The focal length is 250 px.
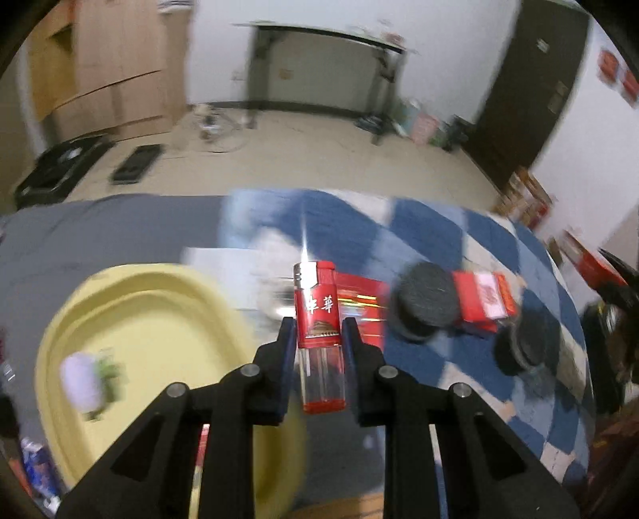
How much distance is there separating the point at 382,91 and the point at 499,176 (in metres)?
1.297

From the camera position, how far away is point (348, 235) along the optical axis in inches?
11.19

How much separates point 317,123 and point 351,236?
5.626 feet

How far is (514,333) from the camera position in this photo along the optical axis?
0.673 ft

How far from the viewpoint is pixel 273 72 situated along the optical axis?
1.450m

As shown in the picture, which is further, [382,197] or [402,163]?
[402,163]

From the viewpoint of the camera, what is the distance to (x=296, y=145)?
138.7 centimetres

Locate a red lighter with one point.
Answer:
[318, 308]

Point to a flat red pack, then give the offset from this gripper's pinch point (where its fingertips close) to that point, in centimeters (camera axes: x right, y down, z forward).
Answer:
[362,296], offset (4.4, -0.8, 9.1)

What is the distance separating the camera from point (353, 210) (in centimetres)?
30.6

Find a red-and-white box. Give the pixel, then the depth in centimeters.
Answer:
[485, 300], 21.4 centimeters

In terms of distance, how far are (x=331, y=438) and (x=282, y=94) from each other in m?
2.153

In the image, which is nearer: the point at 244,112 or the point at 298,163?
the point at 298,163

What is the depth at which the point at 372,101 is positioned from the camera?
5.478 feet

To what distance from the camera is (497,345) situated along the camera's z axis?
231 millimetres

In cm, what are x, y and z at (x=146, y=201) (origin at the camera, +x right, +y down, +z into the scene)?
(-23.8, -9.3, 27.7)

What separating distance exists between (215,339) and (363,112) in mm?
2222

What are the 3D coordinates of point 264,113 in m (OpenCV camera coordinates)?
(-0.391, -1.202, 1.620)

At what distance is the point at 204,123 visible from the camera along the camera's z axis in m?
1.341

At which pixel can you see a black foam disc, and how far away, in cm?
(427, 304), 19.6 cm

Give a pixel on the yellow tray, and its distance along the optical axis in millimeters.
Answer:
(160,311), 200 millimeters

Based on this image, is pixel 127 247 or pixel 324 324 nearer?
pixel 324 324
